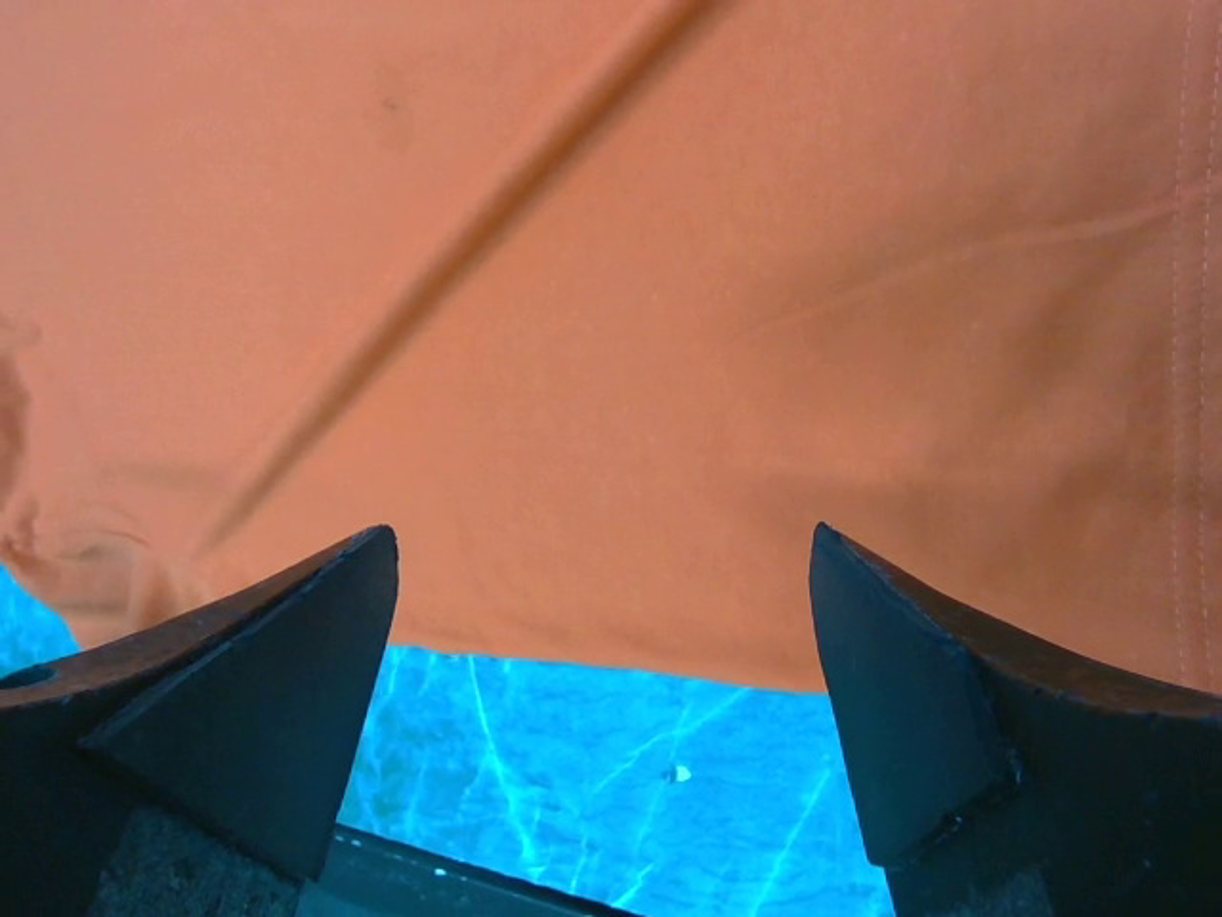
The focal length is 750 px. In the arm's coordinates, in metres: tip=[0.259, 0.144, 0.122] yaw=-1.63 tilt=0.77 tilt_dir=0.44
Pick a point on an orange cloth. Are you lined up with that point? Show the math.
Orange cloth: at (604, 295)
Spot straight below the gripper: (755, 443)
Offset right in the image: about -0.054 m
Offset up in the image: about 0.048 m
Image right, in the arm's axes = (cos(yaw), sin(yaw)) = (cos(-1.63), sin(-1.63)) = (-0.059, -0.998)
Image up, in the arm's axes = (-sin(yaw), cos(yaw)) = (0.998, -0.059)
Move = offset right * image right + offset up * image up = -0.054 * (-0.059, -0.998) + 0.048 * (0.998, -0.059) = (0.051, 0.051) m
Goal = tip + move = (0.259, 0.144) + (0.051, 0.051) = (0.310, 0.195) m
Length of the move = sqrt(0.051^2 + 0.051^2) = 0.072 m
Lined up (within 0.02 m)? 0.072 >= 0.02, so no
